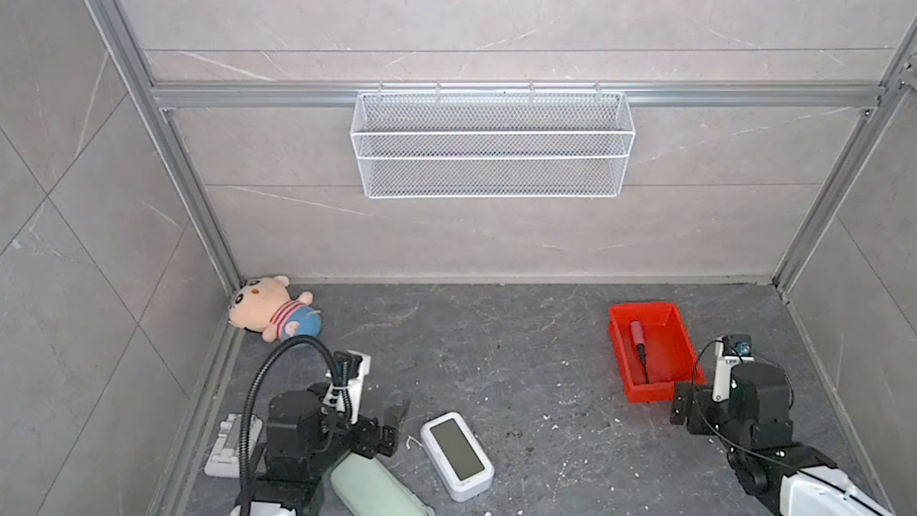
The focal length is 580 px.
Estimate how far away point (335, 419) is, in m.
0.758
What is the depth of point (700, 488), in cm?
93.9
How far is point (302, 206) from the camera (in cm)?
112.1
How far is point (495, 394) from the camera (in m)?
1.054
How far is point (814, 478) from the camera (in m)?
0.597
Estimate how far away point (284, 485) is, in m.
0.648
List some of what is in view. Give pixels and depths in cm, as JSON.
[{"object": "white wire mesh basket", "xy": [400, 154], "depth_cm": 90.2}]
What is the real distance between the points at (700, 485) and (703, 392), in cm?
23.0
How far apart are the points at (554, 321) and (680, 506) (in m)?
0.425
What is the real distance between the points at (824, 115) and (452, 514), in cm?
91.8
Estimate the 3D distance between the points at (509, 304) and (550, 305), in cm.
8.7
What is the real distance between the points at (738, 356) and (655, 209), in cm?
46.8
